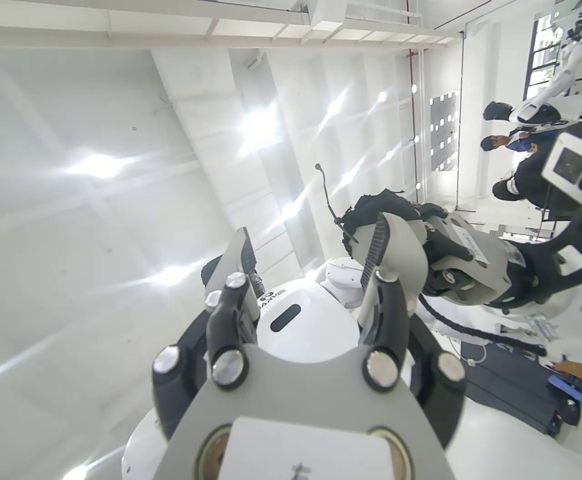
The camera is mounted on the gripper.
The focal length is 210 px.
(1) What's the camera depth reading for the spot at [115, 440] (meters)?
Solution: 3.85
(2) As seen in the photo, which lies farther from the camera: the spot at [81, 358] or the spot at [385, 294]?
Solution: spot at [81, 358]
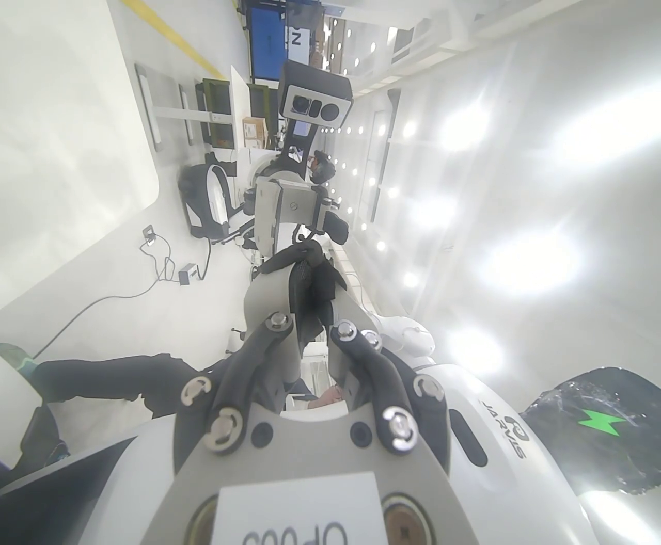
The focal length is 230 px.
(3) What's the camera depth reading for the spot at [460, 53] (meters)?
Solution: 4.10
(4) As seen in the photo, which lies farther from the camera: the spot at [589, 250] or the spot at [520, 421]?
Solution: spot at [589, 250]
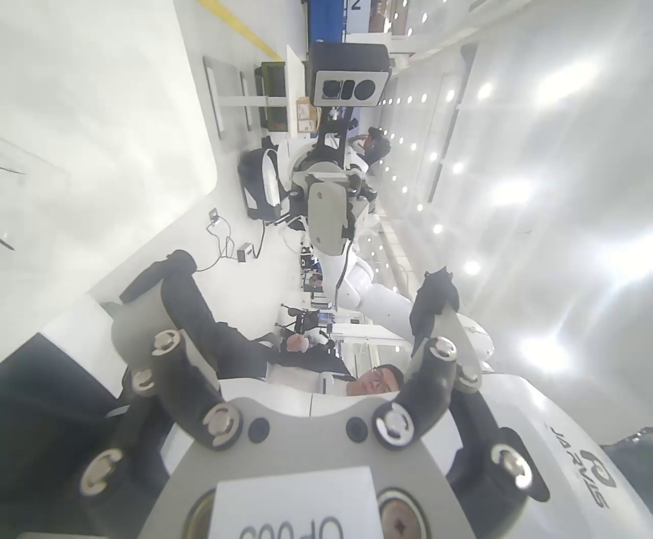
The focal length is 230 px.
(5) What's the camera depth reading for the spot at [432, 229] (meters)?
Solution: 5.89
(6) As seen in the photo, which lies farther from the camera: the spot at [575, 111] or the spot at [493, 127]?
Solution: spot at [493, 127]
